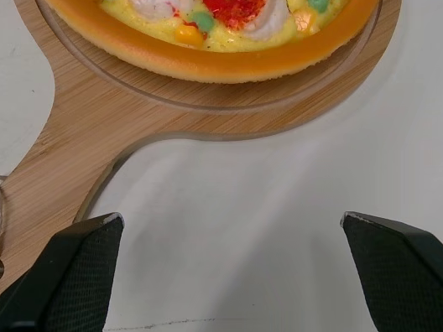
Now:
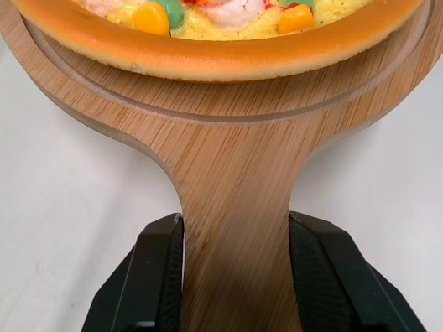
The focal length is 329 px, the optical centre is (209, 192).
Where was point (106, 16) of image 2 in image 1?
out of view
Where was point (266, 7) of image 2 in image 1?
moved
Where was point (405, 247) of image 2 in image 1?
[362, 152]
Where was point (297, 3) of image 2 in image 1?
moved
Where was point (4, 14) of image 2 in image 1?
out of view
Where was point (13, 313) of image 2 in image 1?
out of view
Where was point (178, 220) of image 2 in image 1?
on the gripper
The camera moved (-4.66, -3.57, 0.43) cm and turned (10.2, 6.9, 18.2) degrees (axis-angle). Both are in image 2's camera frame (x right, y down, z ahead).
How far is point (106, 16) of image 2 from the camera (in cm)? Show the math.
Match in image 1: out of view, so can't triangulate
Estimated depth ≈ 11.0 cm
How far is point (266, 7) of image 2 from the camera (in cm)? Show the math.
Match in image 1: it moved, so can't triangulate
Estimated depth ≈ 10.8 cm
